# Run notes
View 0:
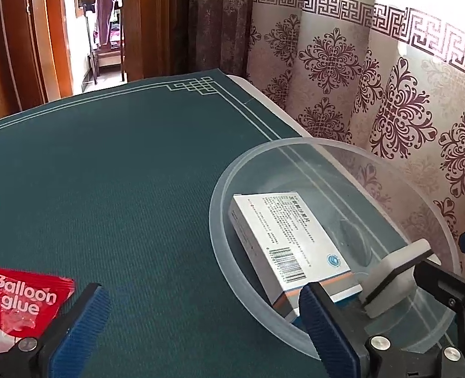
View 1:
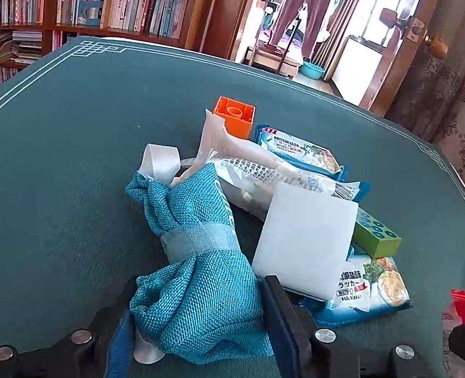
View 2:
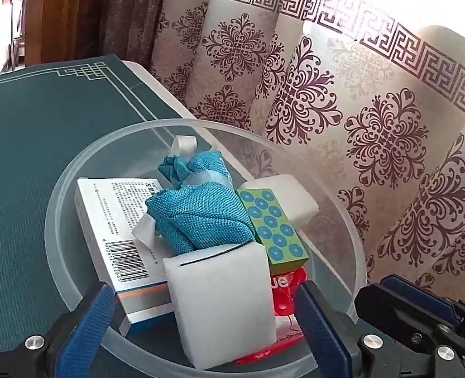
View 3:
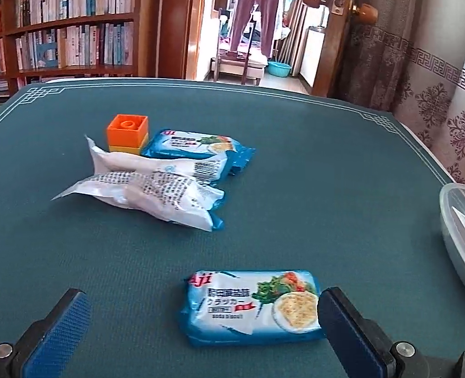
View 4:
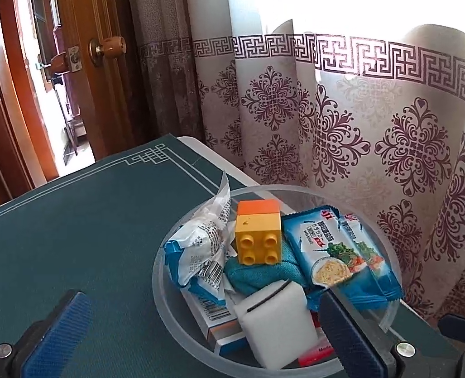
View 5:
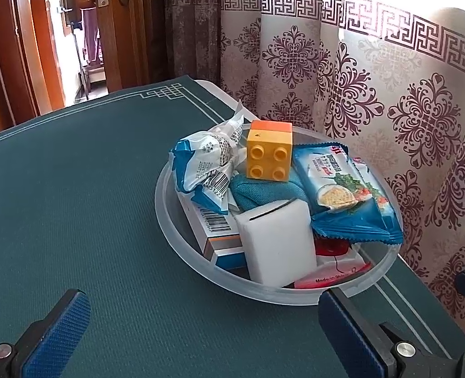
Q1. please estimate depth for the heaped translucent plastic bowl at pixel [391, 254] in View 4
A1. Roughly 23.1 cm from the viewpoint.

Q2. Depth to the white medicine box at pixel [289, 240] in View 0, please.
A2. Roughly 18.8 cm.

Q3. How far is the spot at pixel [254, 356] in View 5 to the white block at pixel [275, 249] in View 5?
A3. roughly 7.5 cm

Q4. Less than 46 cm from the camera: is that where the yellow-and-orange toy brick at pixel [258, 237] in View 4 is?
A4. Yes.

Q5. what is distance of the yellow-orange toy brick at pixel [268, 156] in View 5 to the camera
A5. 19.3 cm from the camera.

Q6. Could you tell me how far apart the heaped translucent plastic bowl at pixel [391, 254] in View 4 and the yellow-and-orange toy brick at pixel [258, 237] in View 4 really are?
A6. Approximately 14.5 cm.

